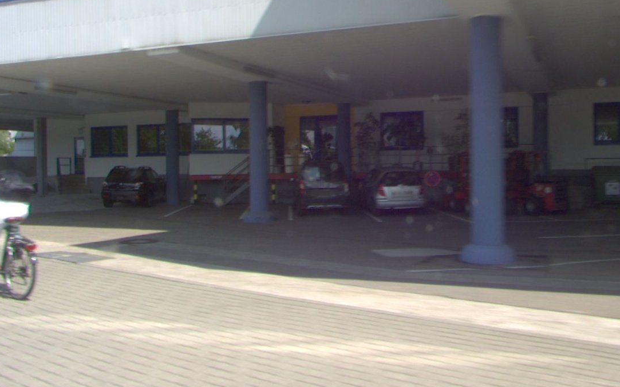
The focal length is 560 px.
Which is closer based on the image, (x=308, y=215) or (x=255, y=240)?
(x=255, y=240)

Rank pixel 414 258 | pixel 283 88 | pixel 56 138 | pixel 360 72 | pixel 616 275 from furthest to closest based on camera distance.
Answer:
1. pixel 56 138
2. pixel 283 88
3. pixel 360 72
4. pixel 414 258
5. pixel 616 275

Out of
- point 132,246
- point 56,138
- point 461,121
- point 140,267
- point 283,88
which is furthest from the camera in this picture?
point 56,138

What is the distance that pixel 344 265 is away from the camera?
373 inches

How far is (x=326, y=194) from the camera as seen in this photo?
18.4m

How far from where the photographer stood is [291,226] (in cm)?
1640

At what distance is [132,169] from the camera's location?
81.4ft

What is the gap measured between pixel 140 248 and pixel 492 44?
7.91m

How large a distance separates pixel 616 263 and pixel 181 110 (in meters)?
20.8

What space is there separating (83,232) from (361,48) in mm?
8575

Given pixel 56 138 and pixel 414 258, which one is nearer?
pixel 414 258

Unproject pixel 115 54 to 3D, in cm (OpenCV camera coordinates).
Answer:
(-475, -334, 1464)

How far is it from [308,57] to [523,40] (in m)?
5.82

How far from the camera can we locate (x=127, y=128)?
2978 centimetres

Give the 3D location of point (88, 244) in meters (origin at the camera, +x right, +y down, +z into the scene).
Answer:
(-4.68, 1.04, 12.95)

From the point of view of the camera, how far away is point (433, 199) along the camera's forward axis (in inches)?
886

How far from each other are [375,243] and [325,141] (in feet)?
59.0

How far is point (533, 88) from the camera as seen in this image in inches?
707

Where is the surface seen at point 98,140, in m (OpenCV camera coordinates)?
(-11.38, -2.83, 32.54)

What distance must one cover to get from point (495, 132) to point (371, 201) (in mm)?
9338

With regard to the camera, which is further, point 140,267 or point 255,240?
point 255,240

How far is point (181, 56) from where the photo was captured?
14.1 metres

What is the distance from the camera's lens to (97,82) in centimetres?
1971
